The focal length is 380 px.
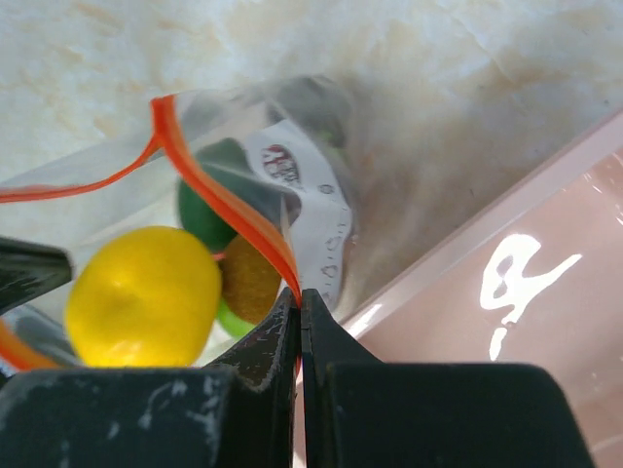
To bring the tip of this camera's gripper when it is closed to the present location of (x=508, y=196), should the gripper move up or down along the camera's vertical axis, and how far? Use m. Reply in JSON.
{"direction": "up", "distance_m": 0.039}

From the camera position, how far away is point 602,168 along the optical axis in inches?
11.07

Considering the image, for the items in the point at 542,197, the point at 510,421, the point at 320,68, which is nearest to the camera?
the point at 510,421

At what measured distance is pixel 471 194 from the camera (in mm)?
316

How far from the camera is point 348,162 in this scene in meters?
0.343

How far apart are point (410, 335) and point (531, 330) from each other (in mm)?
101

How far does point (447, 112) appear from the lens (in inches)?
12.21

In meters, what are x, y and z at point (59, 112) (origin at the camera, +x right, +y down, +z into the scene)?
(-0.290, -0.143, 0.434)

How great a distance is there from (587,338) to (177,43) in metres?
0.455

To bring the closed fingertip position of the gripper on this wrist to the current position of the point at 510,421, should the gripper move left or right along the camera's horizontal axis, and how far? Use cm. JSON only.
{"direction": "right", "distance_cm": 2.0}

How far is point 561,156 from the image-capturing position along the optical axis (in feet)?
0.563

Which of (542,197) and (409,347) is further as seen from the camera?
(409,347)

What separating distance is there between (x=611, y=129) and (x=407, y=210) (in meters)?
0.179

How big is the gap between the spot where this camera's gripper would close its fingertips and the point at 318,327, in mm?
51

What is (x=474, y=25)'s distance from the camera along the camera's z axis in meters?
0.293

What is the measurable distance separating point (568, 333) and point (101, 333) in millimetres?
338

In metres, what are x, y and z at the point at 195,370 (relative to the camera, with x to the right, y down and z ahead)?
(-0.010, 0.012, 0.034)

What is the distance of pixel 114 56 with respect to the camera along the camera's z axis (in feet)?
1.307

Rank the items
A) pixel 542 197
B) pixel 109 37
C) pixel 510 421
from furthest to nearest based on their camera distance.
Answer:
pixel 109 37, pixel 542 197, pixel 510 421

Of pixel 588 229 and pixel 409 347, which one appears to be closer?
pixel 588 229

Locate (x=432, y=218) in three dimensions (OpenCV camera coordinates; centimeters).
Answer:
(10.4, -1.6, 32.8)

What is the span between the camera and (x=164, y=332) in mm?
167

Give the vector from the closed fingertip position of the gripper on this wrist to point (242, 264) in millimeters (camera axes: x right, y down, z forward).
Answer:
(-32, -6, 52)

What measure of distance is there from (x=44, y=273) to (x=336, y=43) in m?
0.281

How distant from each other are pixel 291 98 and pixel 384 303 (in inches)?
8.55

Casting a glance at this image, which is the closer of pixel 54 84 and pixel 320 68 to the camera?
pixel 320 68

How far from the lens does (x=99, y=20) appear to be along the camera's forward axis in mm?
396
